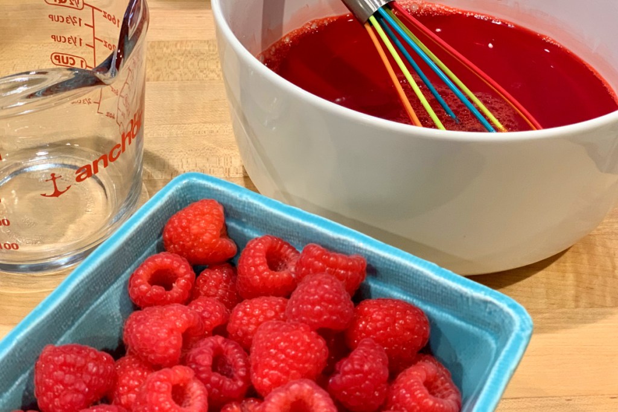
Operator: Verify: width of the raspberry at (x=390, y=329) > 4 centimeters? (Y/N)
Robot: N
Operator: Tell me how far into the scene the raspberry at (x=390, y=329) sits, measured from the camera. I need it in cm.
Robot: 27.1 centimeters
